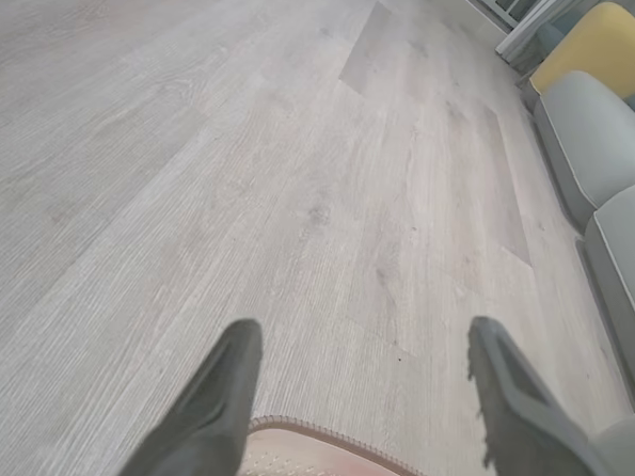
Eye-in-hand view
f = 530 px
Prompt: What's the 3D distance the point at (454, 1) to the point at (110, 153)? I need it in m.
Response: 3.50 m or so.

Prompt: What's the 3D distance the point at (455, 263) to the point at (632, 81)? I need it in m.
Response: 2.32 m or so.

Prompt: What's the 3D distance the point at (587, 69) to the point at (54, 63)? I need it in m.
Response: 2.82 m or so.

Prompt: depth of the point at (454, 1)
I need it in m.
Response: Its depth is about 3.71 m.

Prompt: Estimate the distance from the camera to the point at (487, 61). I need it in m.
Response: Approximately 3.28 m.

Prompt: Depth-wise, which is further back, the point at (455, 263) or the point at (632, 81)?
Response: the point at (632, 81)

